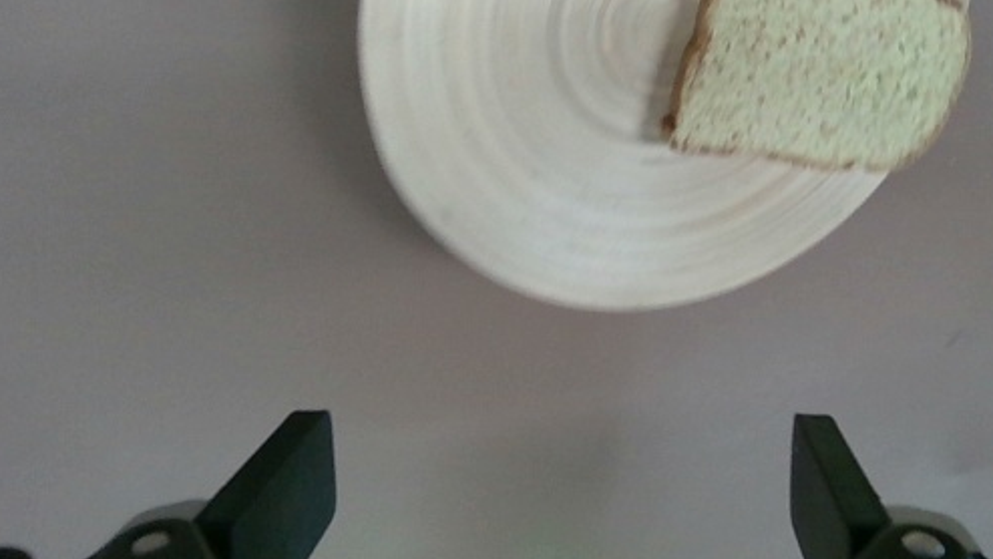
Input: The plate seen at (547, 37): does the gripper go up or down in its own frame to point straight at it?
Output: up
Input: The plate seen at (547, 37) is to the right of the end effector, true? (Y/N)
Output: N
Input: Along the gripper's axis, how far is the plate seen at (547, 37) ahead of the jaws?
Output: around 21.7cm
